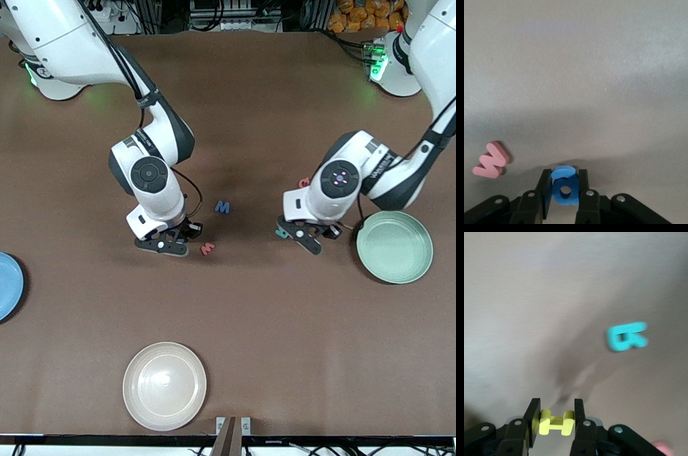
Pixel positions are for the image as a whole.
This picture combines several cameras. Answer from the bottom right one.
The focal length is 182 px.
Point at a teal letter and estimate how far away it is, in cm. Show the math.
Pixel: (627, 336)
Opposite edges: (606, 340), (640, 334)
Size in the image = √((640 - 606)² + (340 - 334)²) = 35 px
Actual size ≈ 3.2 cm
Depth = focal length × actual size / size in the image = 182 × 3.2 / 35 = 16.6 cm
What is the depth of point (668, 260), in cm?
16.7
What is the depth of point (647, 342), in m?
0.185
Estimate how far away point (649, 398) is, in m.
0.200
